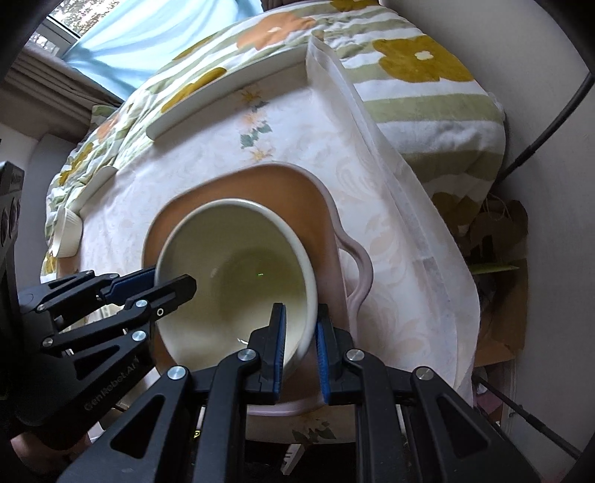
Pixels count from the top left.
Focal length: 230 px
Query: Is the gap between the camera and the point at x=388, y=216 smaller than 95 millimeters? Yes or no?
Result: no
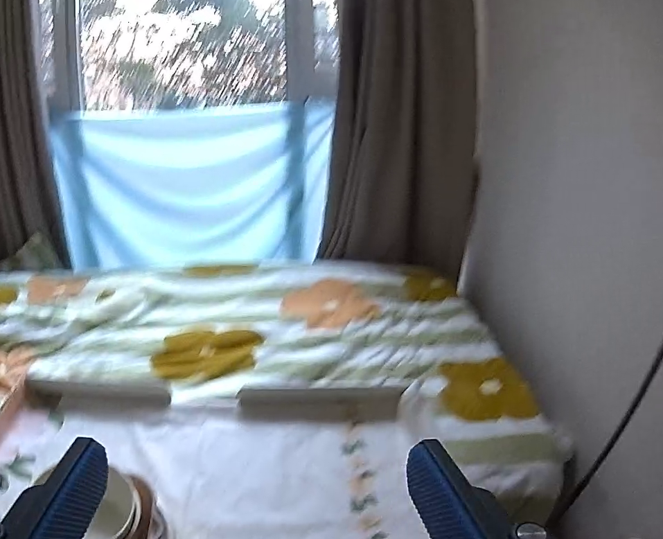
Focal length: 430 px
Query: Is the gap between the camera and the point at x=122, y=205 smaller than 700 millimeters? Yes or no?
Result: no
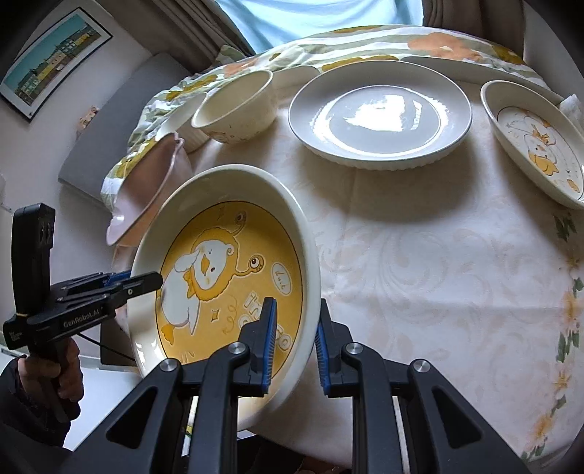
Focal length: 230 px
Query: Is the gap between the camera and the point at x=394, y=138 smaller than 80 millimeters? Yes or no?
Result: no
